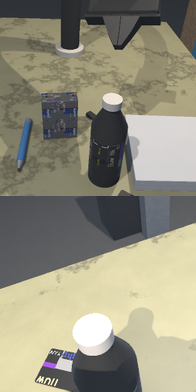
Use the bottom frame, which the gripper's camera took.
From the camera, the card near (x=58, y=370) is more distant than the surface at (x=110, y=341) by 18.0 cm.
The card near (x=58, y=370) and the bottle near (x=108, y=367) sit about 18.9 cm from each other.
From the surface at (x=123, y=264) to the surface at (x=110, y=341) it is 33.0 cm.
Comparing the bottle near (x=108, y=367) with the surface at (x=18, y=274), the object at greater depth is the surface at (x=18, y=274).
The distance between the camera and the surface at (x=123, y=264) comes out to 51.2 cm.
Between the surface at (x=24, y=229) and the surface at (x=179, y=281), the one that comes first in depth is the surface at (x=179, y=281).
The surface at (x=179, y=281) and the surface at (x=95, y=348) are 30.2 cm apart.
